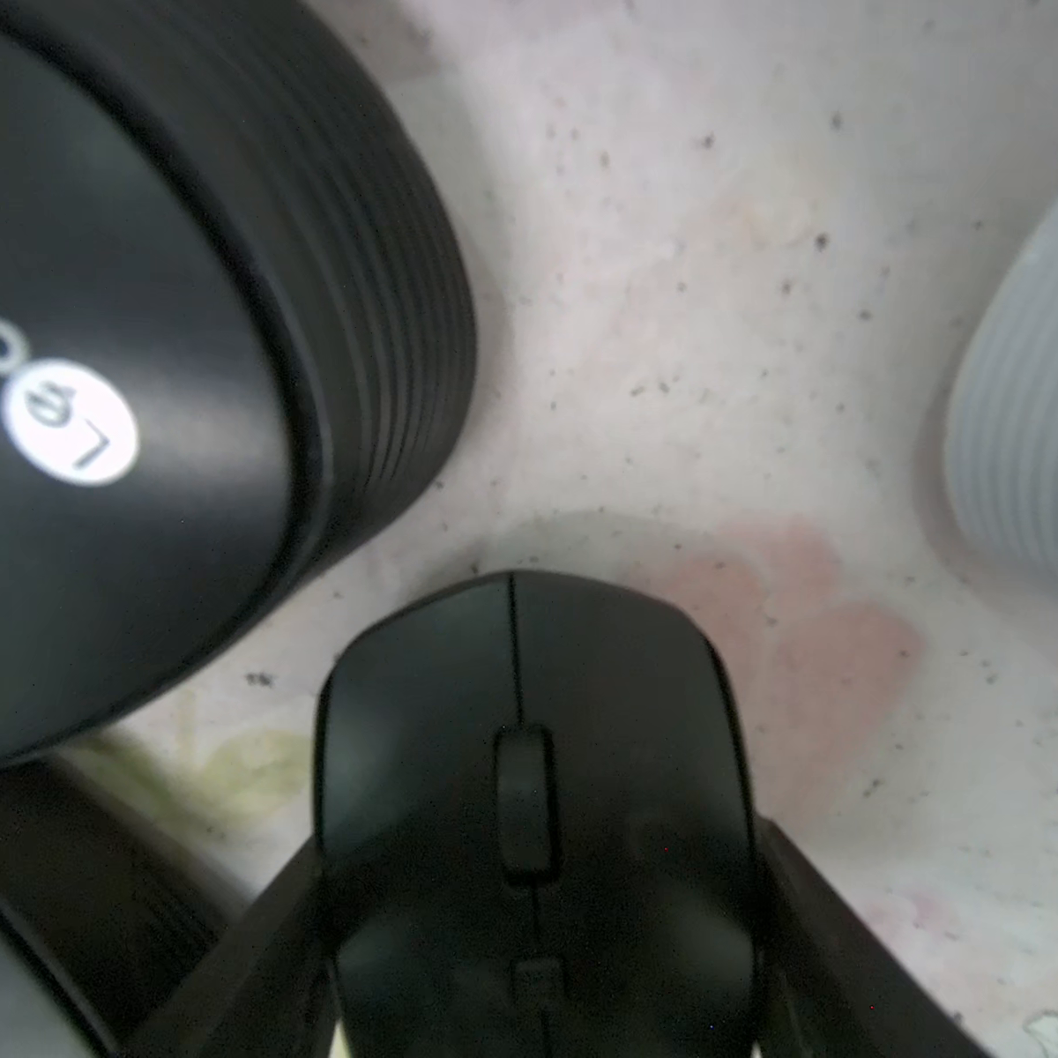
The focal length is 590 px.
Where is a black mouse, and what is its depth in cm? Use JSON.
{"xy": [541, 894], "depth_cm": 6.9}
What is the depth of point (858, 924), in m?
0.070
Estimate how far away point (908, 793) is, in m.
0.098
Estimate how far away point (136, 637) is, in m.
0.058
